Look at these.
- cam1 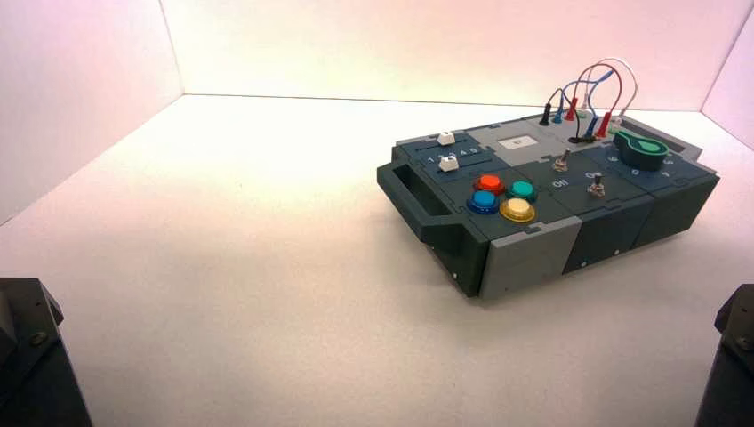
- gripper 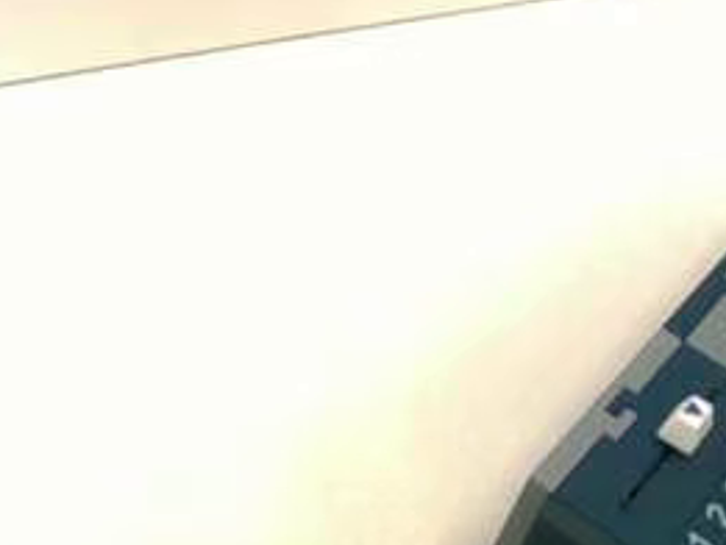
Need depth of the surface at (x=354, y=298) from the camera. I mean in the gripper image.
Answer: approximately 57.9cm
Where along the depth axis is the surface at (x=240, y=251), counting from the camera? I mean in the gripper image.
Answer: approximately 58.7cm
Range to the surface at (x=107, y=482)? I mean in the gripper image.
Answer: approximately 48.9cm
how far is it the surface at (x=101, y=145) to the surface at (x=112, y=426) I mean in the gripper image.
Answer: approximately 17.5cm
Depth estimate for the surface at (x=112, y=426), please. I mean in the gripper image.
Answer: approximately 50.8cm
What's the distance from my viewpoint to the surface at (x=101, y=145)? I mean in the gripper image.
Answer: approximately 62.2cm
